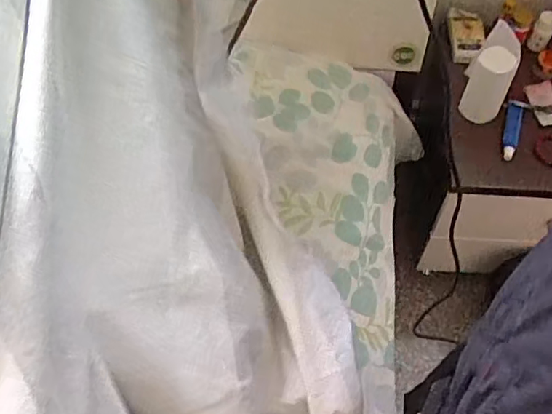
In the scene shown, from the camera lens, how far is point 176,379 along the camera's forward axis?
0.302m

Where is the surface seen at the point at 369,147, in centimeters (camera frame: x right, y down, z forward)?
(16.0, -9.9, 92.9)

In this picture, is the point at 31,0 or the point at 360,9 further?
the point at 360,9

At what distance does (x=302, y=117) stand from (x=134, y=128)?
2.085 feet

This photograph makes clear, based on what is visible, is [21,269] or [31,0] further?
[31,0]

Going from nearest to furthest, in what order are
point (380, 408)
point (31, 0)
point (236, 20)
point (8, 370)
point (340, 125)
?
point (8, 370), point (31, 0), point (236, 20), point (380, 408), point (340, 125)

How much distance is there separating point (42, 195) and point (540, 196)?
93.7cm

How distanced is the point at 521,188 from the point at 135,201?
833 millimetres

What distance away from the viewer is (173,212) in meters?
0.332

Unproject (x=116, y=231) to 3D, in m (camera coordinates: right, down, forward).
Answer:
(-0.083, 0.014, 0.295)

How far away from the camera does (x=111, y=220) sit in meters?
0.295

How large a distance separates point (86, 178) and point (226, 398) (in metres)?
0.148

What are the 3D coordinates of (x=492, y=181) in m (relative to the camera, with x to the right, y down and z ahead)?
(0.391, -0.045, 0.966)

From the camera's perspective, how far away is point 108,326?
283mm

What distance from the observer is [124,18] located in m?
0.339

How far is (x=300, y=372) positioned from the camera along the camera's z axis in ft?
1.243

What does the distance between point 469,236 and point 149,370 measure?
960 millimetres

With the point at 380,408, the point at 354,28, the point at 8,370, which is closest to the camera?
the point at 8,370

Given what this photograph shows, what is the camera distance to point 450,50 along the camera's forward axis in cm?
109.4

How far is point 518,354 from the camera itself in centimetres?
21.2

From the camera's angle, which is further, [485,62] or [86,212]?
[485,62]

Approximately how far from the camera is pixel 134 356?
0.291m

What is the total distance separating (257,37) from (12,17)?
880mm
